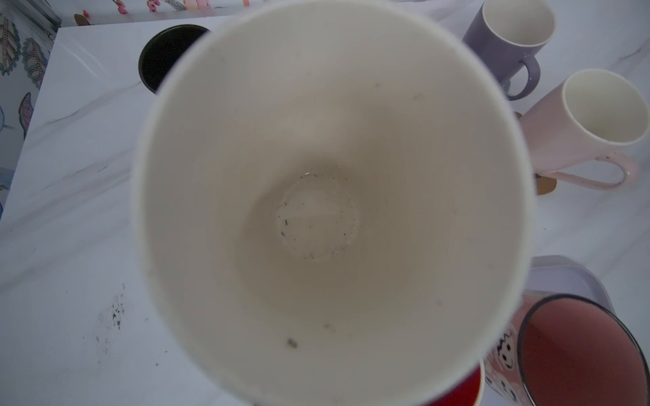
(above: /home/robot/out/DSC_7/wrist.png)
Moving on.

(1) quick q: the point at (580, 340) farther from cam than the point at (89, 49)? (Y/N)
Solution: N
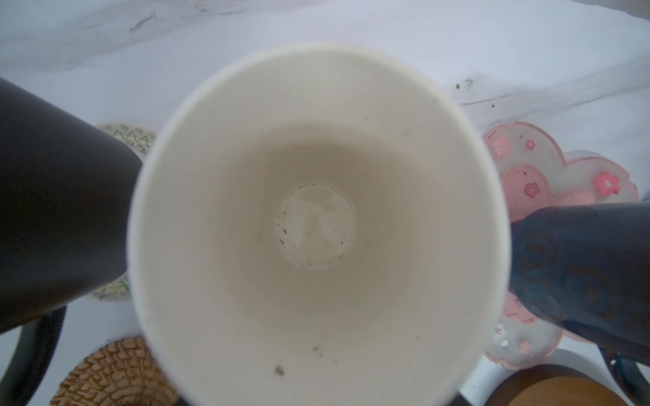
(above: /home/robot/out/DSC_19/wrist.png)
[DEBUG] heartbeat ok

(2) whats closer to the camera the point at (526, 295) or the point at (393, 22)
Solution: The point at (526, 295) is nearer the lens.
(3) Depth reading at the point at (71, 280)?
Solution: The camera is 82 mm from the point at (71, 280).
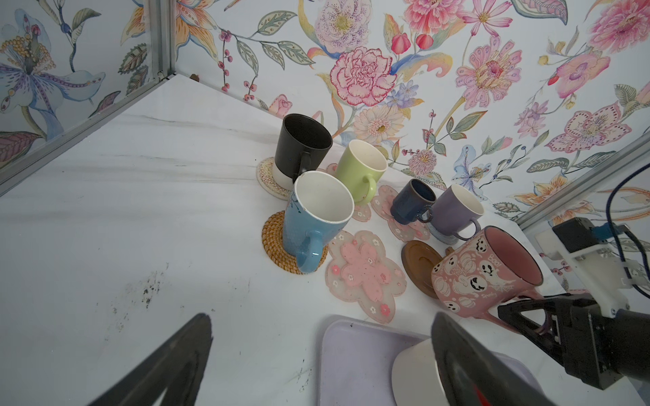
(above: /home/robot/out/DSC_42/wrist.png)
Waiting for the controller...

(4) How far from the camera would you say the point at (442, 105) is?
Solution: Depth: 606 mm.
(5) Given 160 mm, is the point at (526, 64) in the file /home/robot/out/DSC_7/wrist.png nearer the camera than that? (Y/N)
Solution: N
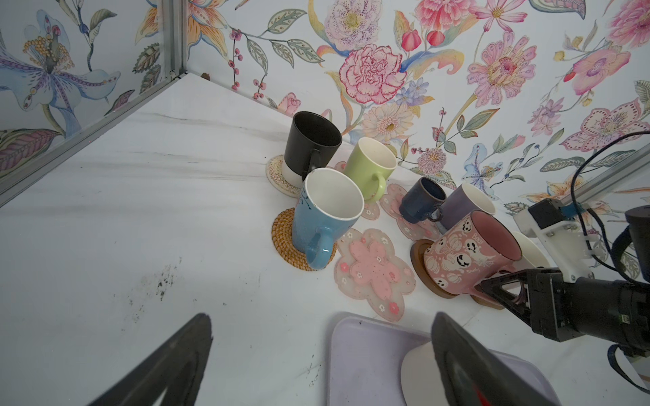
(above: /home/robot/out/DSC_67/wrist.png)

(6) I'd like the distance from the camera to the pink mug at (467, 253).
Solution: Estimated at 348 mm.
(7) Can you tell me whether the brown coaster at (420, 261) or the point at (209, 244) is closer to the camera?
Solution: The point at (209, 244), it seems.
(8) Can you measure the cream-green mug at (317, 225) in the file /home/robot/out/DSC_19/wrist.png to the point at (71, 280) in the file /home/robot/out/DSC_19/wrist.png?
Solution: My estimate is 107 mm.
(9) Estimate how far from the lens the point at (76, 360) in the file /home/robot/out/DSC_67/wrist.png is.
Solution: It's 189 mm away.
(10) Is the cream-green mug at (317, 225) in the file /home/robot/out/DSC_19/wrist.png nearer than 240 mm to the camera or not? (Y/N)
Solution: Y
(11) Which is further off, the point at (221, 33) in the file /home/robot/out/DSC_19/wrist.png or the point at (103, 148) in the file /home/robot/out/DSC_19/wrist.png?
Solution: The point at (221, 33) in the file /home/robot/out/DSC_19/wrist.png sits farther back.
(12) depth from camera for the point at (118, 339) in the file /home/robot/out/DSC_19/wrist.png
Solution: 143 mm from the camera.
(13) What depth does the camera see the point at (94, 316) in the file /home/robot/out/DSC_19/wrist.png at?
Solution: Maybe 144 mm.
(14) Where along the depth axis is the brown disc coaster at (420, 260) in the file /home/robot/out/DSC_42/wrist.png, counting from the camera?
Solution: That's 445 mm.
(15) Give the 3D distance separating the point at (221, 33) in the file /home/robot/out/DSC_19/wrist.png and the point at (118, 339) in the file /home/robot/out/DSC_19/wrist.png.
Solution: approx 202 mm
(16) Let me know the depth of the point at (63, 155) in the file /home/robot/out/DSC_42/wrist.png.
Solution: The depth is 295 mm.
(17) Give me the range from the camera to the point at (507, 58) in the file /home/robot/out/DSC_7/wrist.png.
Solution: That's 271 mm.
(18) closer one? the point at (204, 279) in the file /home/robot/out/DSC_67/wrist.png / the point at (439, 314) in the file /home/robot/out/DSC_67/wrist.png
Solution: The point at (439, 314) in the file /home/robot/out/DSC_67/wrist.png, by the look of it.
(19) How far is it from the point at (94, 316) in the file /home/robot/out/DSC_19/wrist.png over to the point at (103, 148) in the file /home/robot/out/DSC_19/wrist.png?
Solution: Straight line: 117 mm.
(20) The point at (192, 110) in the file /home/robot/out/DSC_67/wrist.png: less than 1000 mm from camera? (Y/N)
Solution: Y
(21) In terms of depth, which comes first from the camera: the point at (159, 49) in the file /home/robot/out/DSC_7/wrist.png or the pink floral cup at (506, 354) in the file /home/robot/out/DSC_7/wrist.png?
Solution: I'd say the pink floral cup at (506, 354) in the file /home/robot/out/DSC_7/wrist.png.
